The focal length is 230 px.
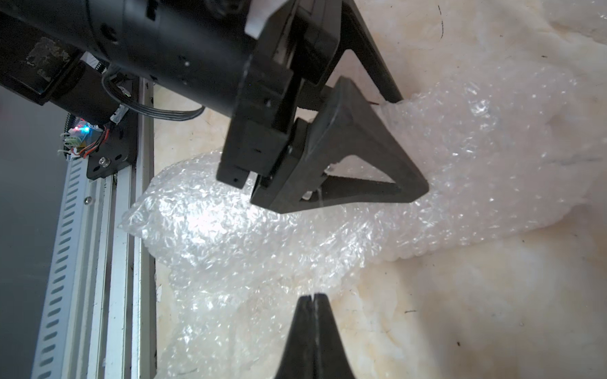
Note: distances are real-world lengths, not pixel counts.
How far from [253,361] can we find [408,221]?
0.495 ft

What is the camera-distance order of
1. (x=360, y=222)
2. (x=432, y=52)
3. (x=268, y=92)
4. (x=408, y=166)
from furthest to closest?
1. (x=432, y=52)
2. (x=360, y=222)
3. (x=408, y=166)
4. (x=268, y=92)

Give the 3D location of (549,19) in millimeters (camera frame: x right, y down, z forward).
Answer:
(234, -151, 207)

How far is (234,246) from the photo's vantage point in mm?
137

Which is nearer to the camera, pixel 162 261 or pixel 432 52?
pixel 162 261

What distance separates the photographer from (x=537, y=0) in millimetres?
218

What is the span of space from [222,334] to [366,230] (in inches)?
5.44

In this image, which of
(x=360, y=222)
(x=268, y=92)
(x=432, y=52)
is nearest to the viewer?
(x=268, y=92)

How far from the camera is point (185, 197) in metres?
0.140

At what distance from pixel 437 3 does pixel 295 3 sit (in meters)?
0.263

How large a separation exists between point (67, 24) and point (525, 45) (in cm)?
32.8

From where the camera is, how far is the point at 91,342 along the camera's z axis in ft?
0.768

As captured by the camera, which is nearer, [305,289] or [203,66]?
[203,66]

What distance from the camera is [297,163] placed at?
3.58 inches

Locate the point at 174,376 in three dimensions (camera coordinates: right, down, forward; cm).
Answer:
(-10.2, 13.8, 18.7)

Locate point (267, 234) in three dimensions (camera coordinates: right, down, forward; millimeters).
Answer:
(-21, 24, 135)

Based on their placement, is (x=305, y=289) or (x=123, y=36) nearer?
(x=123, y=36)

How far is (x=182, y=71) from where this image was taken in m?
0.093

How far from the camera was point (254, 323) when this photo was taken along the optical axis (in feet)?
0.592

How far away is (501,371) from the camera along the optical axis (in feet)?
0.466

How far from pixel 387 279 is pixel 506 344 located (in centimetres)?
7.8

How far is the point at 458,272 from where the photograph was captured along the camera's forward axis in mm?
166

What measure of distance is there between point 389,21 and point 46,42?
1.226 ft
